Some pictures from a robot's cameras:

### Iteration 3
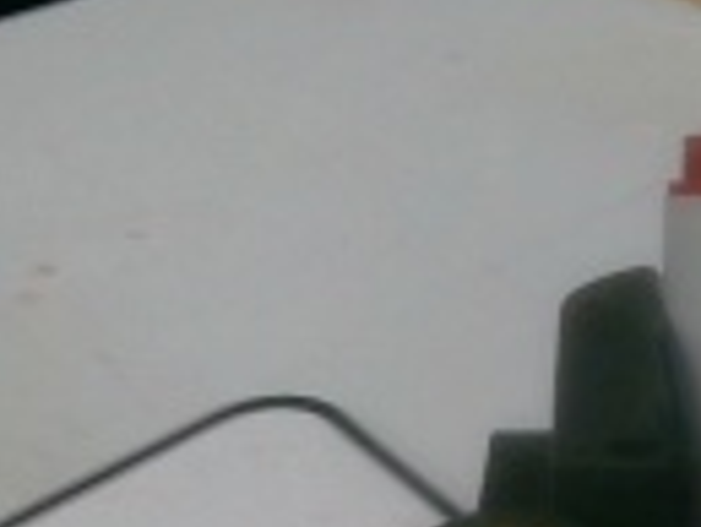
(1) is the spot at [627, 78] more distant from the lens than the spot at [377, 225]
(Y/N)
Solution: Y.
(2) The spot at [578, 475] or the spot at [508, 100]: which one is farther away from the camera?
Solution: spot at [508, 100]
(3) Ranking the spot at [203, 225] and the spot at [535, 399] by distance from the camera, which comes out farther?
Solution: spot at [203, 225]

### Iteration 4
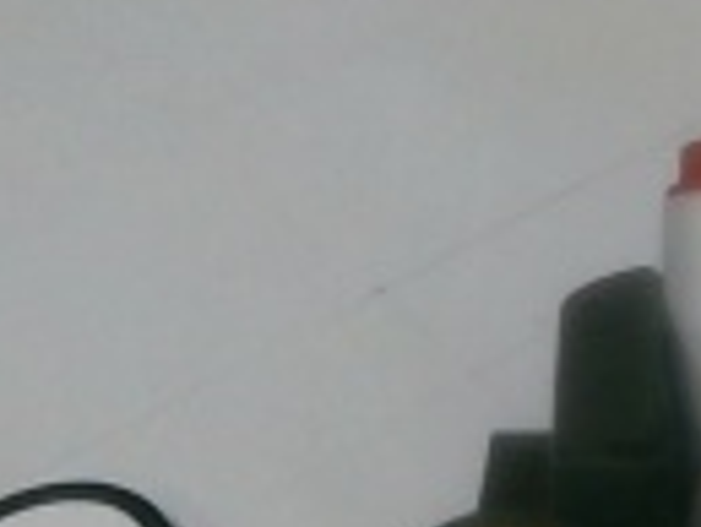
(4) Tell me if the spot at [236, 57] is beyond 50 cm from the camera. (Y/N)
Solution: N.

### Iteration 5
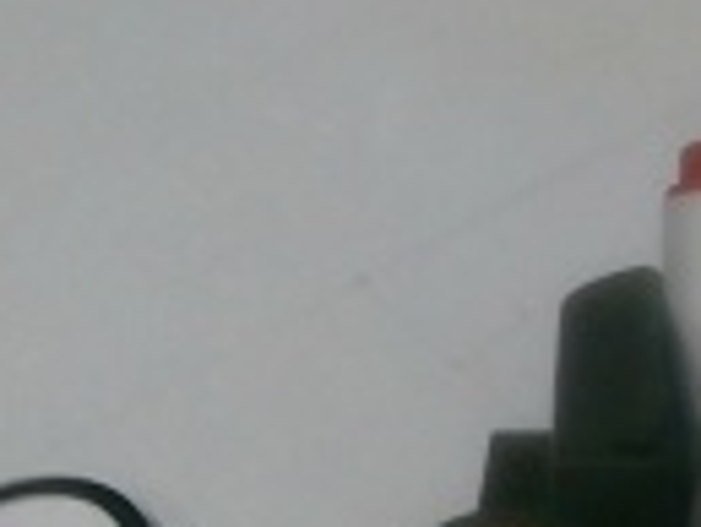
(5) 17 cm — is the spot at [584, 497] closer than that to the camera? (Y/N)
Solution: Y.

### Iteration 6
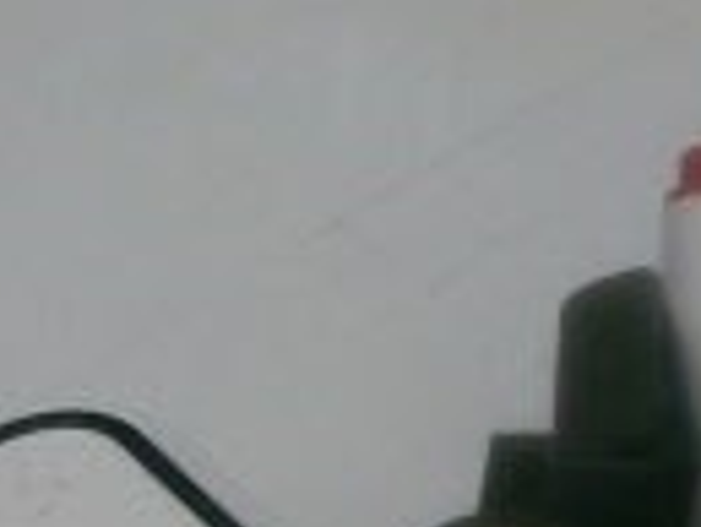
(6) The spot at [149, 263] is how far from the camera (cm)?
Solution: 23.9
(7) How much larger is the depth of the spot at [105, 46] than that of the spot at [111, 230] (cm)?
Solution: 6.3
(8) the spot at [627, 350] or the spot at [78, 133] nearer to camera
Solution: spot at [627, 350]

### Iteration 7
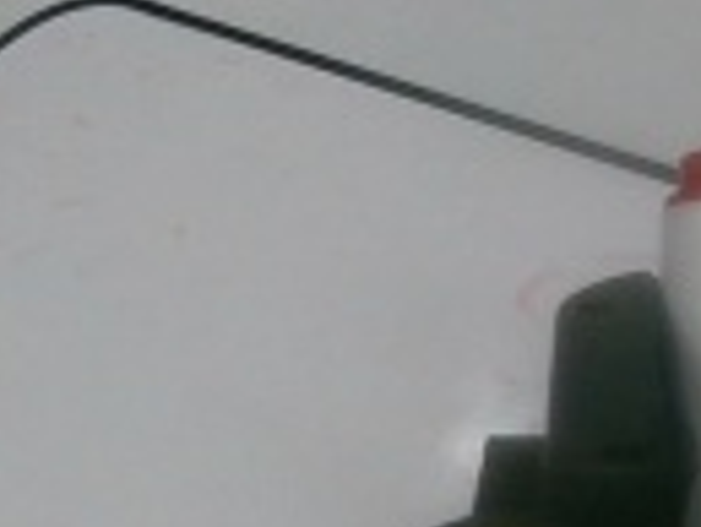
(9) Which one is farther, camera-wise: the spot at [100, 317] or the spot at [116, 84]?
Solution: spot at [116, 84]
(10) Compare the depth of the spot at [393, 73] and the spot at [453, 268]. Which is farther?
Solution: spot at [393, 73]
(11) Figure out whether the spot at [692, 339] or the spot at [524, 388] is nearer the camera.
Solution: spot at [692, 339]

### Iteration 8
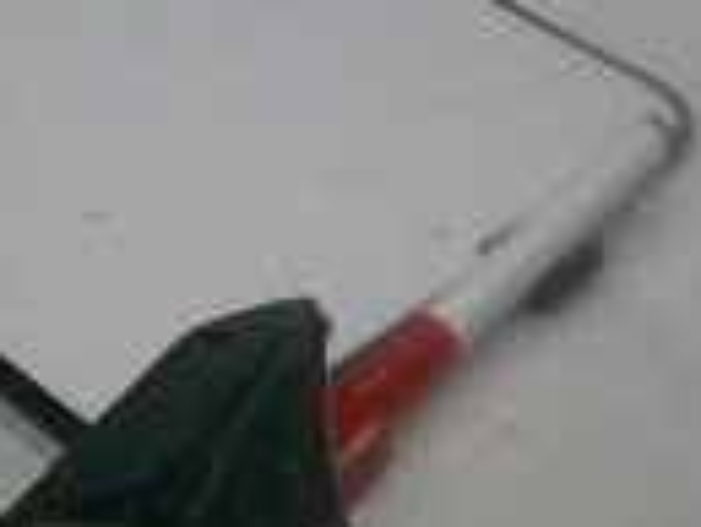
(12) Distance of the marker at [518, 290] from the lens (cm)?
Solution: 22.1
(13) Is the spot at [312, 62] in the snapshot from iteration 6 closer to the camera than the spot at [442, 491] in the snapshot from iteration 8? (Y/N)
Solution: N.
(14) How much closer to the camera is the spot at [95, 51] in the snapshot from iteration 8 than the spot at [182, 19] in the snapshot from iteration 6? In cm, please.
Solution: 4.6
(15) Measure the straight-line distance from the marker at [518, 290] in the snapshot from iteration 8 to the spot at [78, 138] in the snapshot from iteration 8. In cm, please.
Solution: 9.2
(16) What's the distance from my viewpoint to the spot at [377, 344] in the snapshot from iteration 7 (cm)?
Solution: 18.0
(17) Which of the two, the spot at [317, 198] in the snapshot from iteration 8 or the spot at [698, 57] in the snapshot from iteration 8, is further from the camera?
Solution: spot at [698, 57] in the snapshot from iteration 8
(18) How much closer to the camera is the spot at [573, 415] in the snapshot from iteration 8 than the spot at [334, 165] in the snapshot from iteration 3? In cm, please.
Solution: 14.1
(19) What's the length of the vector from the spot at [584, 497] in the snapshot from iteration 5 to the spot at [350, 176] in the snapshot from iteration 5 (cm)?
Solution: 18.3
